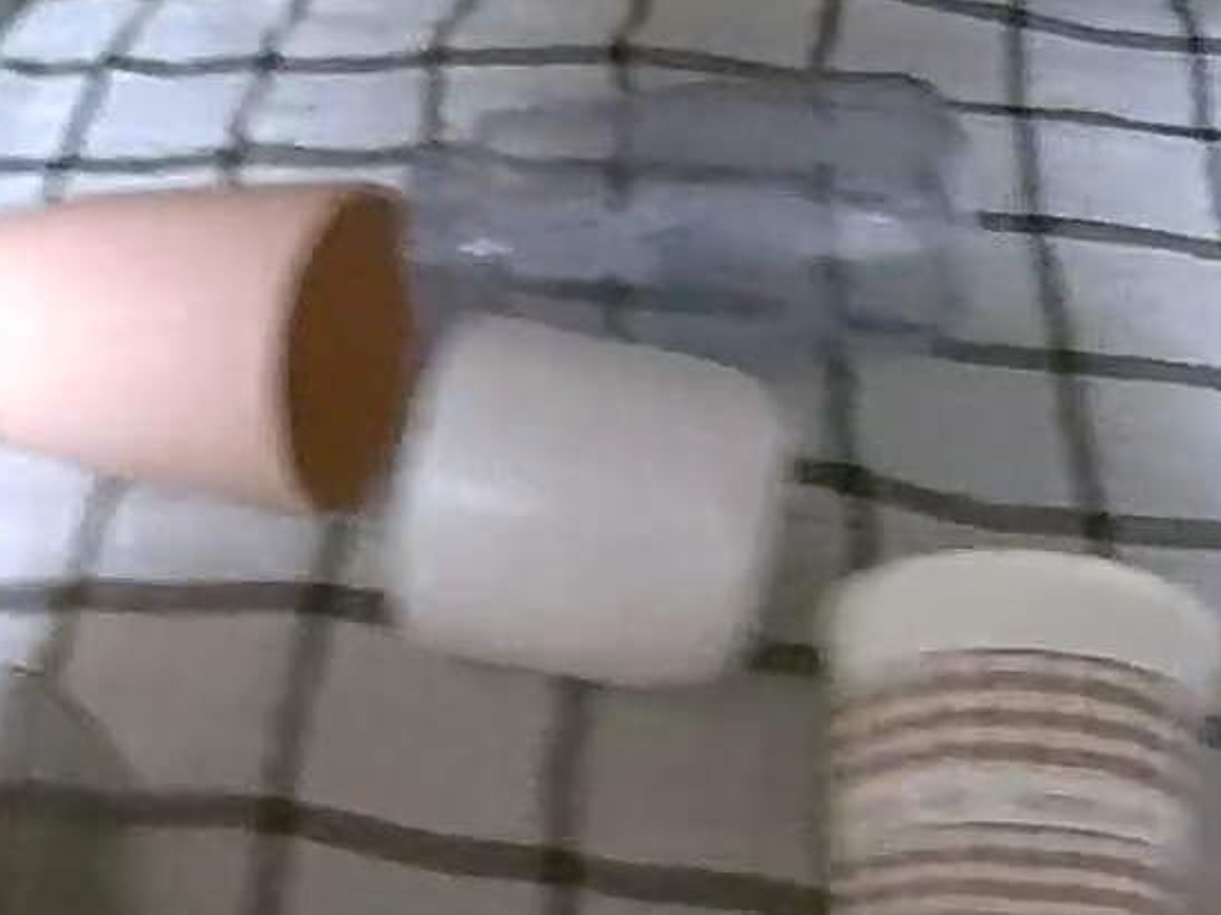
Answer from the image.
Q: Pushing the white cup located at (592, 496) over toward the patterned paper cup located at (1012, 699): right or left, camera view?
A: right
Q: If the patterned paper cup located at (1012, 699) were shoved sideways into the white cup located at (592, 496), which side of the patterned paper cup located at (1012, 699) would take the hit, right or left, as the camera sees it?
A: left
